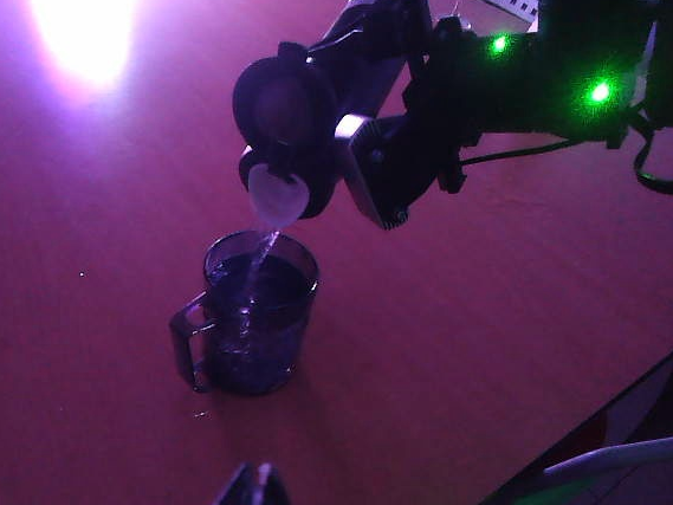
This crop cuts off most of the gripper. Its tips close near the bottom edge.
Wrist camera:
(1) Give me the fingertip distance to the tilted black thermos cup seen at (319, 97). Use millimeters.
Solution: 237 mm
